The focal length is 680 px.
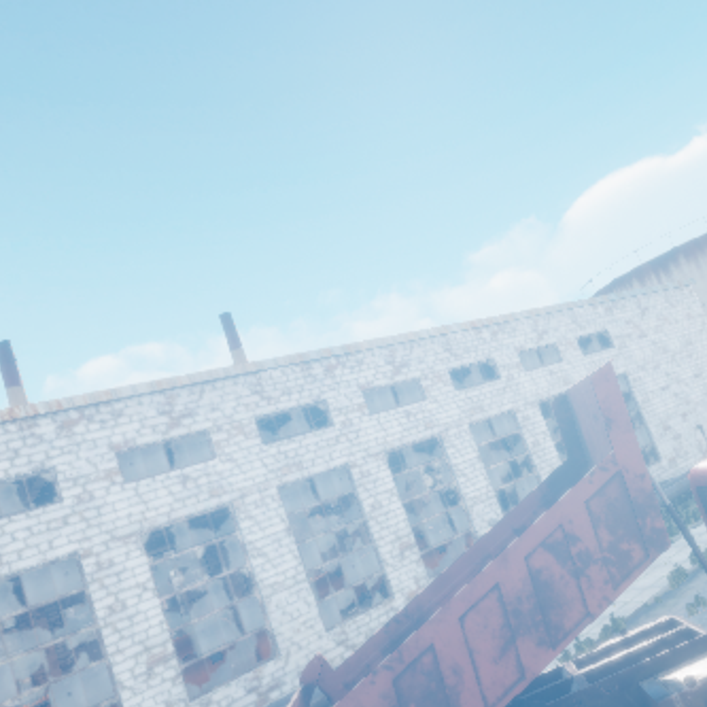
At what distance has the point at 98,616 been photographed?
20445mm

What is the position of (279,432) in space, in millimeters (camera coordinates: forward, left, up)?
(41728, 4025, -4795)

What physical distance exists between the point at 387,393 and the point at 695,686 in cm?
3165

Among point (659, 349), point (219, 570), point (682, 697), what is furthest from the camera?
point (219, 570)

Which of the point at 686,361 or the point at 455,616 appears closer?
the point at 455,616

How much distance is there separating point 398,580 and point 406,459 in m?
22.8

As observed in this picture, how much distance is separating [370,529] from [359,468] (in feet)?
7.52

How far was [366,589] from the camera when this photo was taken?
38.9m

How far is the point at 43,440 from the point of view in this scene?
70.6 feet

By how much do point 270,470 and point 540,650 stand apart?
16488mm

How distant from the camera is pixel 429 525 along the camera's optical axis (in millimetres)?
46580

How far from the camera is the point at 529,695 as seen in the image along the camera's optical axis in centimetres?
978

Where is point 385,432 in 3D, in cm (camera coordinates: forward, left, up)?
(2680, -143, -316)

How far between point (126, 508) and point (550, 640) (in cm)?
1610

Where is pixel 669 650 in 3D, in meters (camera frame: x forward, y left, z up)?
(9.05, -4.56, -4.32)

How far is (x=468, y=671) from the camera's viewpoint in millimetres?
8572

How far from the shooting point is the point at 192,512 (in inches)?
888

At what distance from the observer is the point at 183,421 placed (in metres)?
23.5

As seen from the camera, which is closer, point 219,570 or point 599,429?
point 599,429

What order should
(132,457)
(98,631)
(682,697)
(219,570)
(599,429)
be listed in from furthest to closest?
(219,570) → (132,457) → (98,631) → (599,429) → (682,697)

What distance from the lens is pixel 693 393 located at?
1473 inches

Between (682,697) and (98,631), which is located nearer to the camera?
(682,697)

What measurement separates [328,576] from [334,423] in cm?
1610
